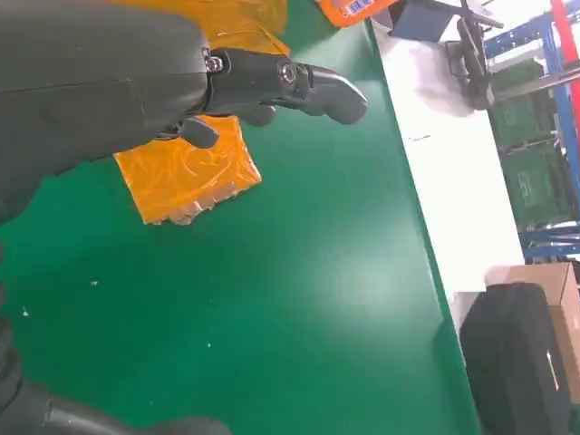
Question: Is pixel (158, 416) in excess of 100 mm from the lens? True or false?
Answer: True

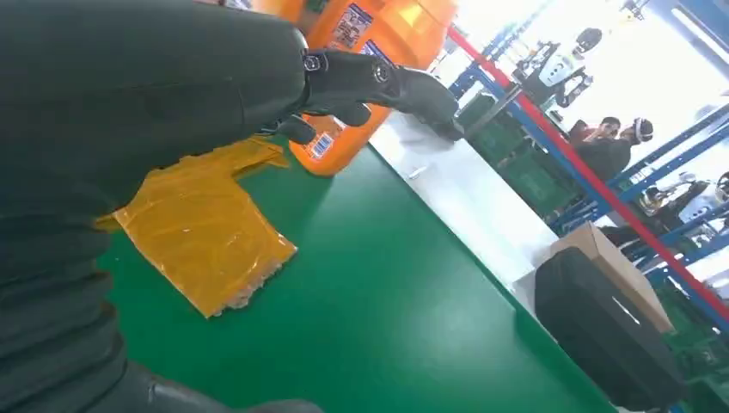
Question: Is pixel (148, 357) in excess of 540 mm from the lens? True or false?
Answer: False

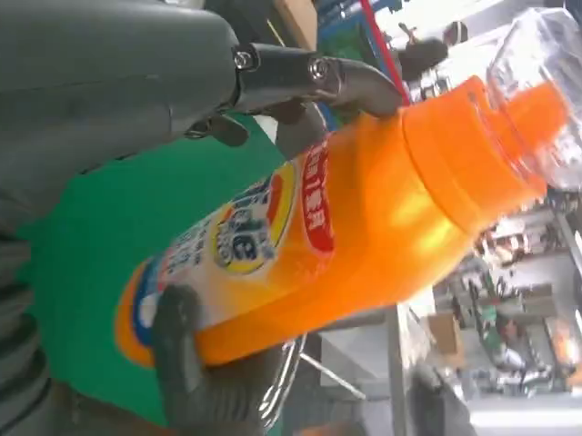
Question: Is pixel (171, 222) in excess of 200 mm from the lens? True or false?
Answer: True

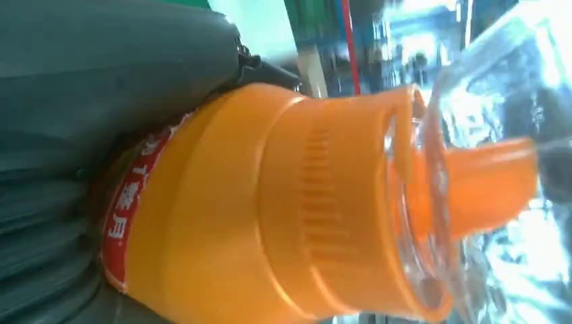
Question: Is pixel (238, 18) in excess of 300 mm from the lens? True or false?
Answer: True

